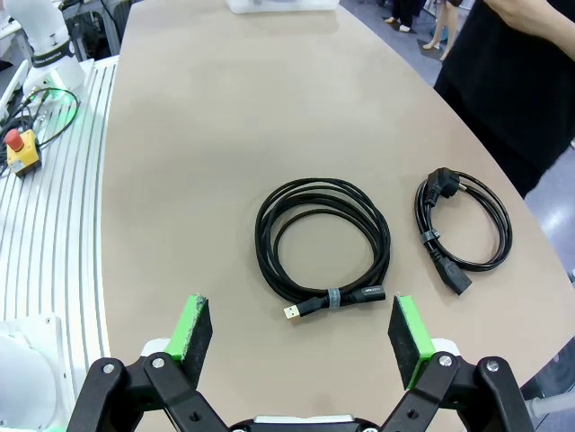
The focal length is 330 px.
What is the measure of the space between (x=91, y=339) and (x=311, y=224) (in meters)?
0.37

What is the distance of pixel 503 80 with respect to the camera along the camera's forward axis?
49.3 centimetres

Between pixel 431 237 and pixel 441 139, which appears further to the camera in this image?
pixel 441 139

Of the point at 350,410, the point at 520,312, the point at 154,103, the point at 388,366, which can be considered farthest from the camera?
the point at 154,103

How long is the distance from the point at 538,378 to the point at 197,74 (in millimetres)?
1221

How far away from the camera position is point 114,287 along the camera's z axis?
1.024 ft

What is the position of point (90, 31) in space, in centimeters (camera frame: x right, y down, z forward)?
(-148.1, -143.0, 178.0)

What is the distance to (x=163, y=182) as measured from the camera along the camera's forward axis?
1.289ft

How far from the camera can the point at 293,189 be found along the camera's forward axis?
1.311ft

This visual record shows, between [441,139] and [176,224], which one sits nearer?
[176,224]

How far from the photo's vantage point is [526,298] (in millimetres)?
338

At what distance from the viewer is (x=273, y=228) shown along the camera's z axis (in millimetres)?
368

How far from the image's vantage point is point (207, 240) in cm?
35.3

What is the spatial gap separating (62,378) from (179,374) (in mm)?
458

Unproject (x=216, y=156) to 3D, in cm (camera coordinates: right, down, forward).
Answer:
(-9.9, -9.1, 42.1)

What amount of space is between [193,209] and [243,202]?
61 millimetres

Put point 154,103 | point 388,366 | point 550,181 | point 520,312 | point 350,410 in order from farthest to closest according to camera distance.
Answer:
point 550,181, point 154,103, point 520,312, point 388,366, point 350,410

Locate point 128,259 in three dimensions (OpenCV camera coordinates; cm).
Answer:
(-18.0, 3.9, 33.2)

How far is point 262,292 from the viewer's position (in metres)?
0.33

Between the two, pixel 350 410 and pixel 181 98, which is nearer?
pixel 350 410

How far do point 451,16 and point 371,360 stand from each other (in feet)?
10.07

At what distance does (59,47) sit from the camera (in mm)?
609

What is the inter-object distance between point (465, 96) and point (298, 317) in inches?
23.43
